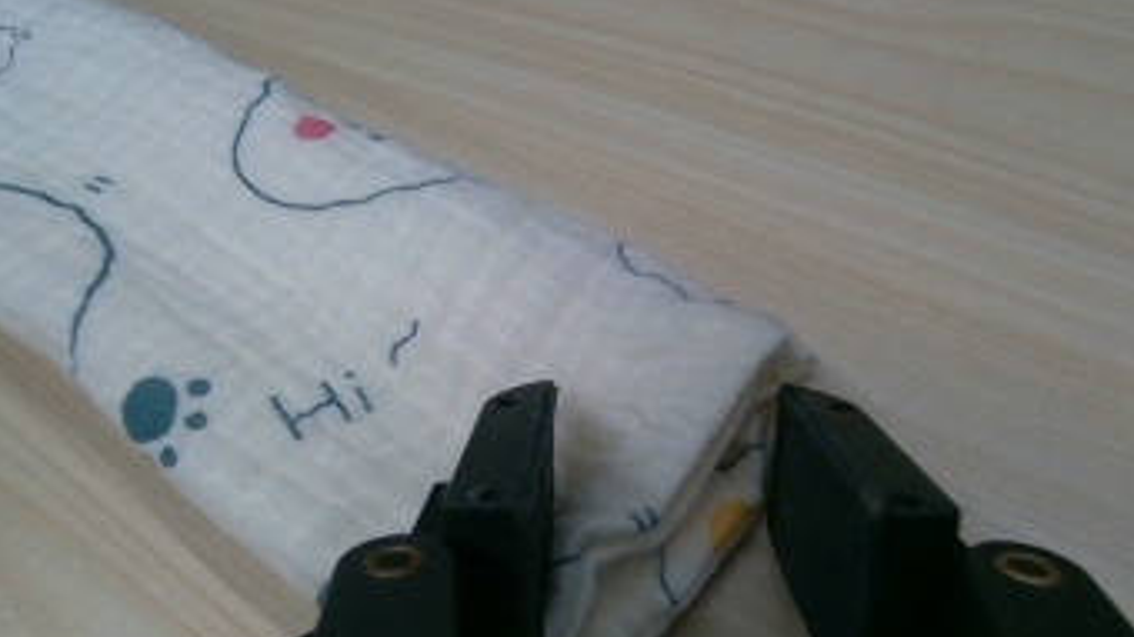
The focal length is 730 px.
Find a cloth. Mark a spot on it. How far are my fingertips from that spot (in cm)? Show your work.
Where the fingertips would meet: pixel (650, 428), depth ≈ 11.2 cm
Cloth: pixel (285, 288), depth ≈ 10.9 cm
Ahead = object depth - fingertip depth = 10.9 - 11.2 = -0.3 cm
Right of the fingertips ≈ -5.5 cm
Down from the fingertips ≈ -2.1 cm
Total distance = √(ahead² + right² + down²) = √((-0.3)² + (-5.5)² + (-2.1)²) = 5.9 cm
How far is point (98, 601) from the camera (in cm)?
11.9
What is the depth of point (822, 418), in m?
0.084
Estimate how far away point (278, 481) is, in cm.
9.5
